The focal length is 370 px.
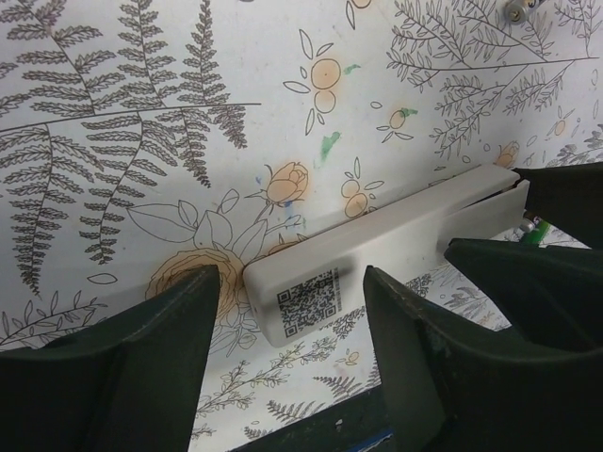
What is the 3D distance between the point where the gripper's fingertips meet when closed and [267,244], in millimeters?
17

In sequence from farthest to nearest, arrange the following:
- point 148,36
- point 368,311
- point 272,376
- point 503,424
point 272,376 → point 368,311 → point 148,36 → point 503,424

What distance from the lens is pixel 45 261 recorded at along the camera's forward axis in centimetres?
11.9

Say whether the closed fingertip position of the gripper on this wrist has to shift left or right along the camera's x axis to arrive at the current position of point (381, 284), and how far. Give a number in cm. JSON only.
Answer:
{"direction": "right", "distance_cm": 3.1}

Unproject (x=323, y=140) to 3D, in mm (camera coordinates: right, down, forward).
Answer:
(12, -36, 149)

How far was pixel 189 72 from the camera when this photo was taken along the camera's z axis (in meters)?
0.12

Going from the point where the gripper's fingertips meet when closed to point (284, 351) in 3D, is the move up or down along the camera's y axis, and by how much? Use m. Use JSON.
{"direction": "down", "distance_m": 0.046}

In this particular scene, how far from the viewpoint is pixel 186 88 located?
0.12 metres

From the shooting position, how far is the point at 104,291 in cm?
13.3

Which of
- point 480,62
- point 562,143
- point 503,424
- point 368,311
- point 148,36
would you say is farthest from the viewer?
point 562,143

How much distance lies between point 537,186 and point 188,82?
179 millimetres

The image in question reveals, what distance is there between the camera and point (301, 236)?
165 mm

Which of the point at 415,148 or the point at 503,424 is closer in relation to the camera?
the point at 503,424

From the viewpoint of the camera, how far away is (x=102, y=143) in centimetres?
11.3

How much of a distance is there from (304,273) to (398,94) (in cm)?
8.5

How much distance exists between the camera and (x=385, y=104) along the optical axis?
0.511ft

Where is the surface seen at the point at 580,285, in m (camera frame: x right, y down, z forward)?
(0.104, 0.020, 0.133)

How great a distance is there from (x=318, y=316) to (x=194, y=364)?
0.06m

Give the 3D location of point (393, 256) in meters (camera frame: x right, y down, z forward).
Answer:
(0.045, 0.012, 0.166)

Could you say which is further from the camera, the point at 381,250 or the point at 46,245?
the point at 381,250

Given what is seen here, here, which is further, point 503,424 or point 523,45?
point 523,45

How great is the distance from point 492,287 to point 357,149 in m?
0.09

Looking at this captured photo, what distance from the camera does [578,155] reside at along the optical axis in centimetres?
24.7

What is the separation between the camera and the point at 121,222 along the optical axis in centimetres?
12.5

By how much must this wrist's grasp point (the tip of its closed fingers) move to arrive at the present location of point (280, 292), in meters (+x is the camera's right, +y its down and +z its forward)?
(-0.004, 0.006, -0.006)

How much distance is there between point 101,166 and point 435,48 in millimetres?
139

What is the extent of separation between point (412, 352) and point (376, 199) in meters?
0.10
